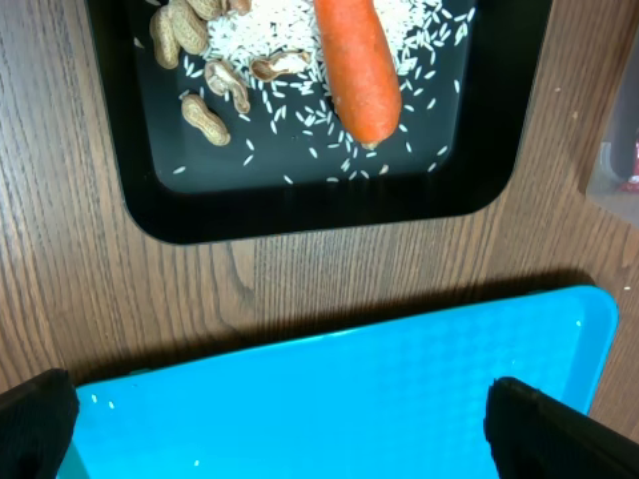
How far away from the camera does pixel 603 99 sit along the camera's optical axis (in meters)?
0.267

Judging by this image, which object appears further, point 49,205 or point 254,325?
point 254,325

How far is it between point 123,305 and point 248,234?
10.0 centimetres

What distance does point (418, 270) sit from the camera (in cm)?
28.9

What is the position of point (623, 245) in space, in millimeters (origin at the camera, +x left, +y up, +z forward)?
(-217, -4, 327)

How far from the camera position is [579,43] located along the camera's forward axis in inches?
9.72

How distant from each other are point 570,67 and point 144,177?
238mm

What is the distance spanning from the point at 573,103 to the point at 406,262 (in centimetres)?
13.3

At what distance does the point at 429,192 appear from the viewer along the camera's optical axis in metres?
0.245

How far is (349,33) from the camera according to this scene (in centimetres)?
18.4

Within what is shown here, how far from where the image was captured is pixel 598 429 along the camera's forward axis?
73mm

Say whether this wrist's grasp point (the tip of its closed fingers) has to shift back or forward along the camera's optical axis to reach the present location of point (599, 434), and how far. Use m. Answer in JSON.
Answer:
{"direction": "back", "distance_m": 0.024}

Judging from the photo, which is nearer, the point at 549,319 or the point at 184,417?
the point at 184,417

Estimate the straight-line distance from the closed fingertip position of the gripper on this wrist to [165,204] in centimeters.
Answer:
14.6

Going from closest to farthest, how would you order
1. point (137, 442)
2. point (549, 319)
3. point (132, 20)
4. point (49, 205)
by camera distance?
point (132, 20), point (49, 205), point (137, 442), point (549, 319)

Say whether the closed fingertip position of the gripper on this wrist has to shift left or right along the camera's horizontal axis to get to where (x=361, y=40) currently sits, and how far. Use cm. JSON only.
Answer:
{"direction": "right", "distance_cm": 2.7}

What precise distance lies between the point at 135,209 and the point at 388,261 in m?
0.158

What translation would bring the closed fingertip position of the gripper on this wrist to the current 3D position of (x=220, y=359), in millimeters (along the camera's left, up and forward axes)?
(54, -42, 173)

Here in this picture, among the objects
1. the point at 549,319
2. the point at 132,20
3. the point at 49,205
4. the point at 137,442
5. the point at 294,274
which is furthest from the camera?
the point at 549,319

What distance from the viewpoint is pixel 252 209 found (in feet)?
0.729

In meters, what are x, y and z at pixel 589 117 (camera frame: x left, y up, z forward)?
(-0.160, 0.073, 0.270)

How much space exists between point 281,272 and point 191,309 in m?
0.059

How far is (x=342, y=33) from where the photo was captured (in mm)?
185

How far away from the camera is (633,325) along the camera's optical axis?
372mm

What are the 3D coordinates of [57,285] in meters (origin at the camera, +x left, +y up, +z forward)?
(0.145, -0.026, 0.227)

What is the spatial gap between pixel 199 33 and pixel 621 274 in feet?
1.110

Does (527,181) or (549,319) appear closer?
(527,181)
